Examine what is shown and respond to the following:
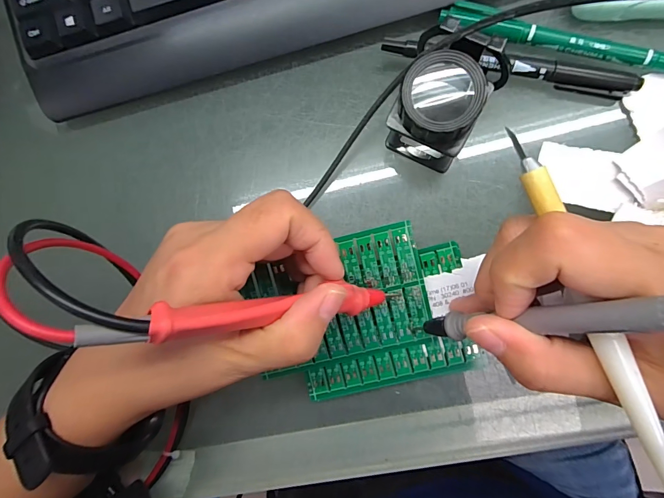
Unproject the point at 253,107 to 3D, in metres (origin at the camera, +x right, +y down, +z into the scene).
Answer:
(-0.051, -0.092, 0.234)

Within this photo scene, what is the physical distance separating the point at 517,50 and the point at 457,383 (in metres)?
0.196

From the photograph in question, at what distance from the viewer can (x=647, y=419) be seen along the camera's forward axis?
121mm

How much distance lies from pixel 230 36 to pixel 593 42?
20.6 cm

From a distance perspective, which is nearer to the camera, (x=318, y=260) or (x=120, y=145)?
(x=318, y=260)

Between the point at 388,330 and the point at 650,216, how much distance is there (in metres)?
0.151

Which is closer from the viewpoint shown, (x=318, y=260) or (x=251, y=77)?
(x=318, y=260)

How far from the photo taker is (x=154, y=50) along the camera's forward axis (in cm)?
22.4

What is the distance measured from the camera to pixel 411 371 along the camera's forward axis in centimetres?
20.5

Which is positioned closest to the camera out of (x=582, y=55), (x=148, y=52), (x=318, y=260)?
(x=318, y=260)

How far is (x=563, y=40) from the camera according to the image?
0.200m

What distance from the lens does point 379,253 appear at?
0.197 meters

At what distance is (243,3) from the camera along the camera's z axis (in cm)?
21.0

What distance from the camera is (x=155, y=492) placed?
22.6 cm

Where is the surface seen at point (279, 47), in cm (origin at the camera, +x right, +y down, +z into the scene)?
(-3.2, -12.4, 22.1)

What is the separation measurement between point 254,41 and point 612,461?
0.490 m

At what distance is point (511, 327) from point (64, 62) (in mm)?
297

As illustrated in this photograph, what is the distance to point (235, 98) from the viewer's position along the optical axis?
0.236 metres

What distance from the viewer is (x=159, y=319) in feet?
0.366

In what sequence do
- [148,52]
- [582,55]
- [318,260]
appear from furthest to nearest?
[148,52] → [582,55] → [318,260]

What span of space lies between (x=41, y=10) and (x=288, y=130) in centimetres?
16.4

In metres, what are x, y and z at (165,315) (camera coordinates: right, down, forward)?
(-0.052, 0.021, 0.113)
